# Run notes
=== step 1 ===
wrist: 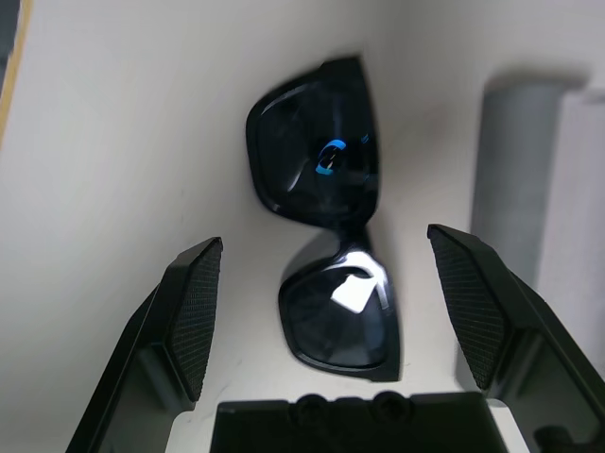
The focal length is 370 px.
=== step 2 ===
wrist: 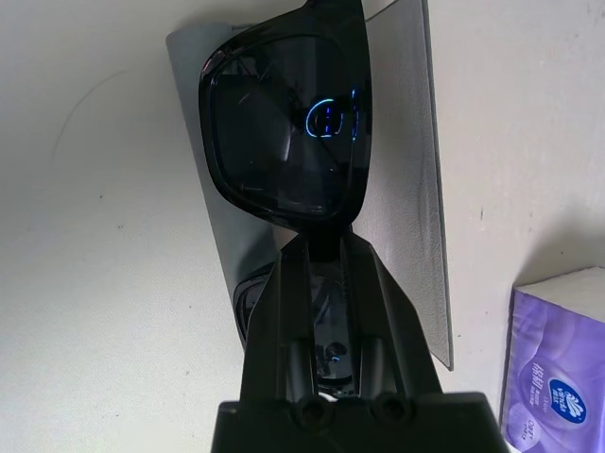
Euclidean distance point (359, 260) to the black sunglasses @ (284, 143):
4.3 cm.
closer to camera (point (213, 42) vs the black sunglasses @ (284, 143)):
The black sunglasses @ (284, 143).
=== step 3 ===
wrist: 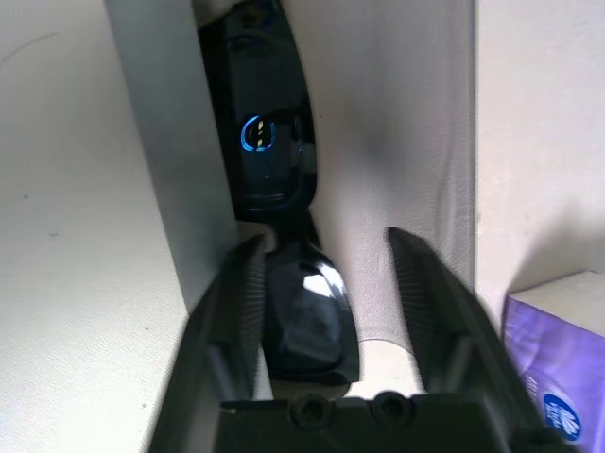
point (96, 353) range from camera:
14.1 cm.
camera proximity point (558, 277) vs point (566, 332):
Point (566, 332).
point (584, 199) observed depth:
24.0 cm.
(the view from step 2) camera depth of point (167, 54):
14.3 cm.
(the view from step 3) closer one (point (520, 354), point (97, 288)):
Point (97, 288).
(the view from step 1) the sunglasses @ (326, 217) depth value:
17.0 cm.
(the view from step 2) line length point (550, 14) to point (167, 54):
20.4 cm.
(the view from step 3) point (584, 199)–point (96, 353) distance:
29.0 cm.
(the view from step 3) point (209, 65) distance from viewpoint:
12.8 cm.
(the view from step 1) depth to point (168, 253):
16.2 cm.
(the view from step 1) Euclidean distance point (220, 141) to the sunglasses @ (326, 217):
5.7 cm.
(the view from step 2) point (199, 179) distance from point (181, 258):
3.5 cm.
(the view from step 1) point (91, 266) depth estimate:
15.7 cm.
